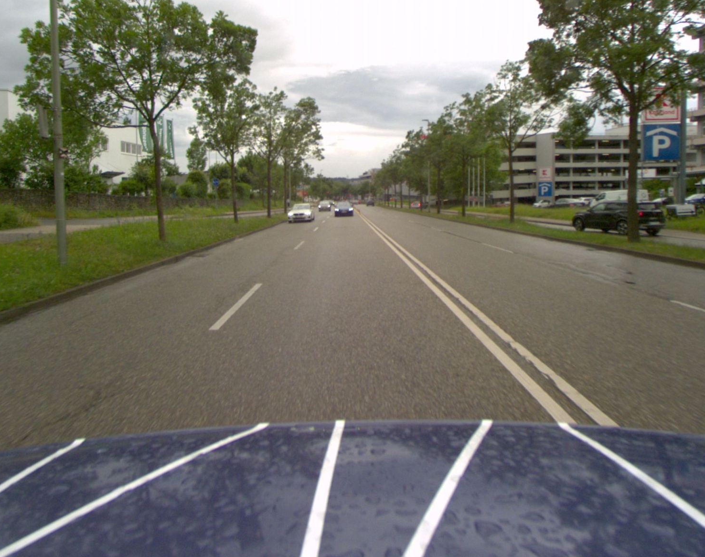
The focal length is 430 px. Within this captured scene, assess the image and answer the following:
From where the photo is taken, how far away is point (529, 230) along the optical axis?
20.4m

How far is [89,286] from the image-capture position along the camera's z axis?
28.4ft

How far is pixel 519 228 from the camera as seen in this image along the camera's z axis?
21659 mm

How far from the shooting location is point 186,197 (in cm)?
3919

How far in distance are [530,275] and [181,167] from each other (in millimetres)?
35431

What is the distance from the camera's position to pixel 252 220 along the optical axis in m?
26.3

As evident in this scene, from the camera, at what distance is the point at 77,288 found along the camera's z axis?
27.3 ft

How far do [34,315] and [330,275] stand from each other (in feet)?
17.6

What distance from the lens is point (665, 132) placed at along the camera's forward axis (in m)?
23.3

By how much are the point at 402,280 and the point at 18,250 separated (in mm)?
9901

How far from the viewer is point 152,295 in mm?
8359

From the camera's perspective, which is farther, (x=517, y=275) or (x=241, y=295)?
(x=517, y=275)

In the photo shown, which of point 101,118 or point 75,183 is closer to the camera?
point 101,118

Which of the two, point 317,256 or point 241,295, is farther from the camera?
point 317,256

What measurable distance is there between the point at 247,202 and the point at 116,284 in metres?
55.3

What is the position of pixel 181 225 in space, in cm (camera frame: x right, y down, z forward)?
(-771, -241, 1916)

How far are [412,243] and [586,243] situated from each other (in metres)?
6.06

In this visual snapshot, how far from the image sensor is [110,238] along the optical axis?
44.3ft

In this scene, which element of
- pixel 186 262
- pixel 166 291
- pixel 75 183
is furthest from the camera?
pixel 75 183

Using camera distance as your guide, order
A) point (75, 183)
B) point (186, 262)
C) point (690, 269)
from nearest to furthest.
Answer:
point (690, 269) < point (186, 262) < point (75, 183)

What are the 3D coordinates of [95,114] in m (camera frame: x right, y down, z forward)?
(-7.49, -4.72, 11.79)

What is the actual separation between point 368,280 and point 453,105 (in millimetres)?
27590

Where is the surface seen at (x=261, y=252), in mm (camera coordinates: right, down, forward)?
(-3015, -884, 14372)
